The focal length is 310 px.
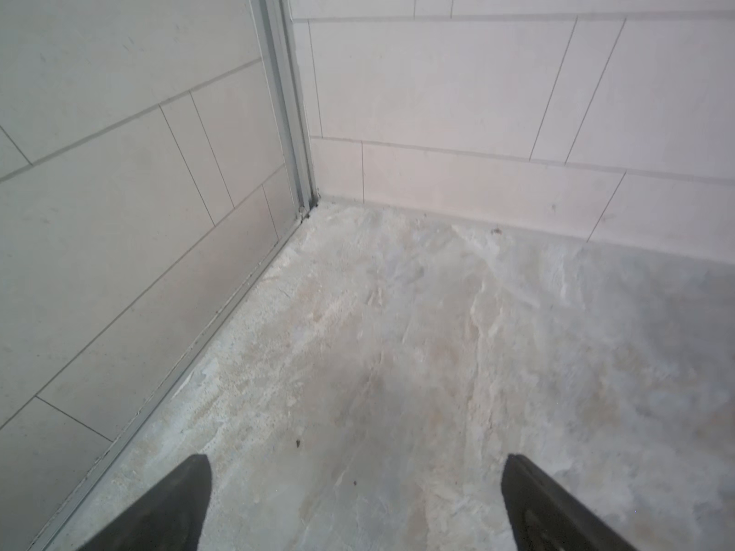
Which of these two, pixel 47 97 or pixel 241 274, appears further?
pixel 241 274

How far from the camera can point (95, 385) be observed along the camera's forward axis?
0.251 m

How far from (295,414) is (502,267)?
0.853 feet

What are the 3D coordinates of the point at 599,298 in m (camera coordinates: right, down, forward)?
(0.229, 0.023, 0.311)

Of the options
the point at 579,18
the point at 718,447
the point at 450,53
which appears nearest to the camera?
the point at 718,447

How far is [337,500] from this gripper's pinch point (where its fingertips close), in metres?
0.141

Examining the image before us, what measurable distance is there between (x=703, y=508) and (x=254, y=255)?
45.1 centimetres

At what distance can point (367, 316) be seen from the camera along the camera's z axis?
0.307m

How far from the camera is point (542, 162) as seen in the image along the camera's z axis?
375mm

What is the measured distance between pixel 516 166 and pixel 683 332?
0.225 metres

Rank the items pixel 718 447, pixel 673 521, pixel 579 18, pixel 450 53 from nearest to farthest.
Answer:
pixel 673 521, pixel 718 447, pixel 579 18, pixel 450 53

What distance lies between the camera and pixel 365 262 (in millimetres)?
361

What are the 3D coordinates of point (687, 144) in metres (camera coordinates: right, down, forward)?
(0.317, -0.121, 0.325)

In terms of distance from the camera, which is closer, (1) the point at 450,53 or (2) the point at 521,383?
(2) the point at 521,383

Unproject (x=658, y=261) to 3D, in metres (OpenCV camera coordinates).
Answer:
(0.313, -0.013, 0.344)

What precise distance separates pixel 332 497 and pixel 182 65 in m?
0.349

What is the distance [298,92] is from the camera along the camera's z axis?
16.17 inches

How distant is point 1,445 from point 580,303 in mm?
487

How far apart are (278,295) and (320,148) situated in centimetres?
23.2

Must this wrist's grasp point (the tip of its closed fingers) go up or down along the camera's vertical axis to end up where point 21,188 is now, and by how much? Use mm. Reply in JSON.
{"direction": "up", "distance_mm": 108}

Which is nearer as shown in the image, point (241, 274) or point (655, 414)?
point (655, 414)

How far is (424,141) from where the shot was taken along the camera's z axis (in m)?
0.404

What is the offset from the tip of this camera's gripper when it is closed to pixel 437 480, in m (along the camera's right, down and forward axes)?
(0.052, 0.077, 0.116)

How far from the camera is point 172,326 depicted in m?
0.314

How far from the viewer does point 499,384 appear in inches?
10.00

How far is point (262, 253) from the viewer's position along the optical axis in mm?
407

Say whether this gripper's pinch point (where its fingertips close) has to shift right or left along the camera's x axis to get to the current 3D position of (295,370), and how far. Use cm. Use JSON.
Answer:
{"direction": "left", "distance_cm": 6.1}
